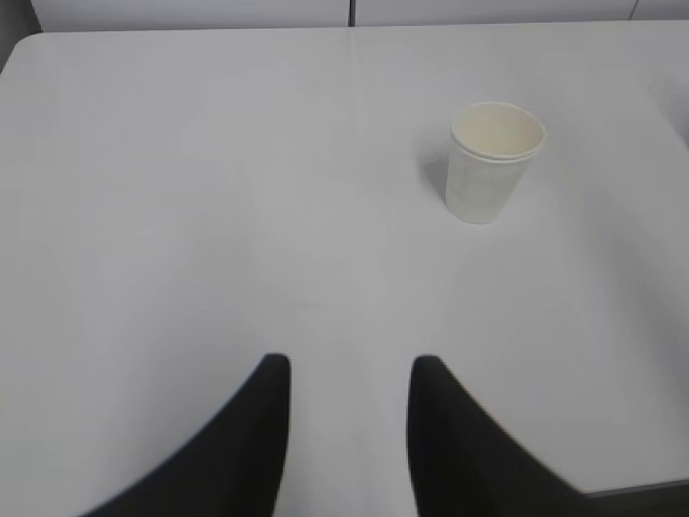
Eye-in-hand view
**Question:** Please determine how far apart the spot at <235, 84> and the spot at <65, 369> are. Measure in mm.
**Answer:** Roughly 351mm.

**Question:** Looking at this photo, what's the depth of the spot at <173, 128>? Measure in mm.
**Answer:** Roughly 533mm.

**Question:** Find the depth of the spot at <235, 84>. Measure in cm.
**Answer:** Roughly 58.7cm.

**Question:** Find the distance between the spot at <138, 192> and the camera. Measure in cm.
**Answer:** Roughly 47.3cm.

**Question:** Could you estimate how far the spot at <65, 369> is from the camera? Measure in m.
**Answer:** Roughly 0.362m.

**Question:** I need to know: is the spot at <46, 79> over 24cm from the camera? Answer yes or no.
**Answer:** Yes.

